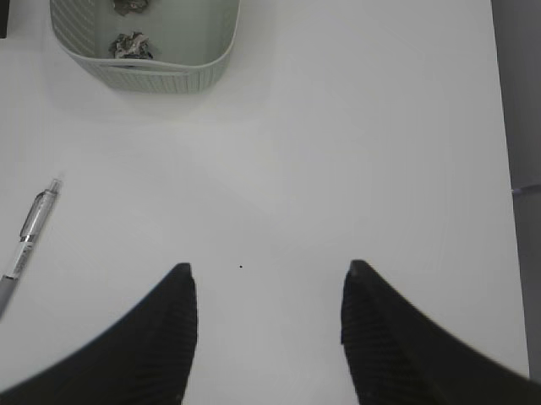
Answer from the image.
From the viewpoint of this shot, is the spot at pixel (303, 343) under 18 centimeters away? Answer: No.
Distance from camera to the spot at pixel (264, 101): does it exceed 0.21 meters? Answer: Yes.
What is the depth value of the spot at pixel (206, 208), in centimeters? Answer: 41.7 centimeters.
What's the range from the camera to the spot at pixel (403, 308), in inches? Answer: 3.5 inches.
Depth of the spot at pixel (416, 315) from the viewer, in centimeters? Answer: 8.7 centimeters.
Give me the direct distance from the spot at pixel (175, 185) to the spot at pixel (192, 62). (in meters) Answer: 0.132 meters.
